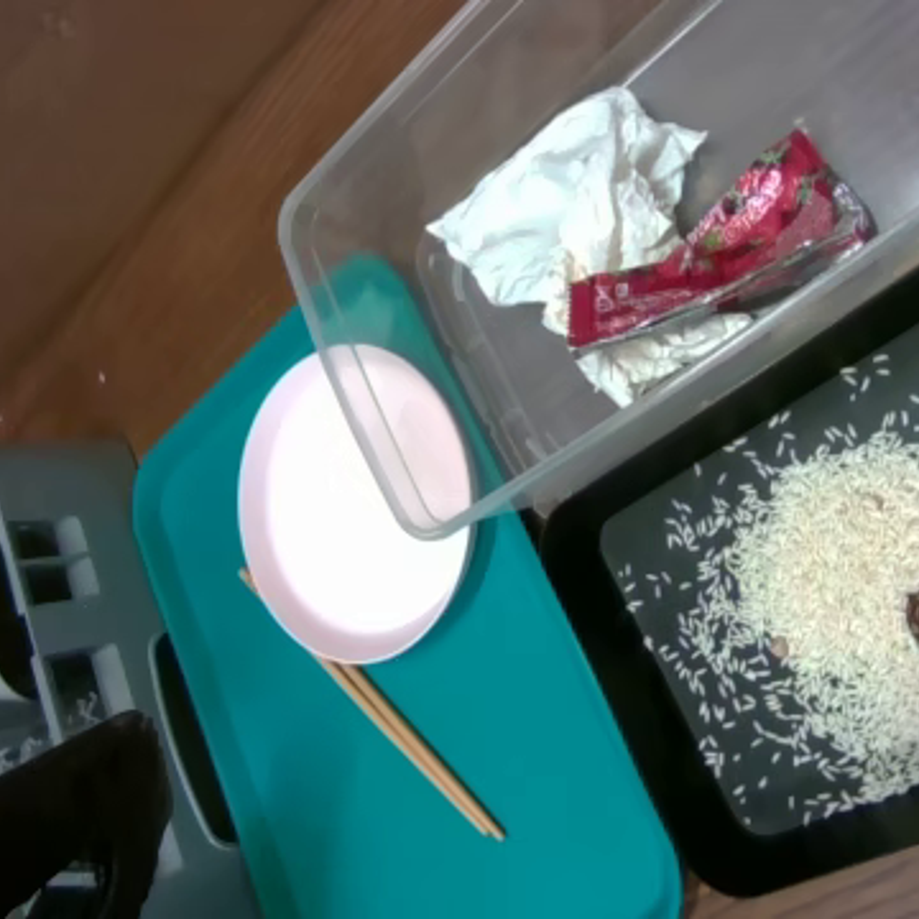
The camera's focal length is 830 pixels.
[request] I want to touch the crinkled red wrapper at (790, 215). How should I move, in my own frame?
[A] right: 10cm, up: 2cm, forward: 29cm [B] left: 10cm, up: 2cm, forward: 29cm
[reply] A
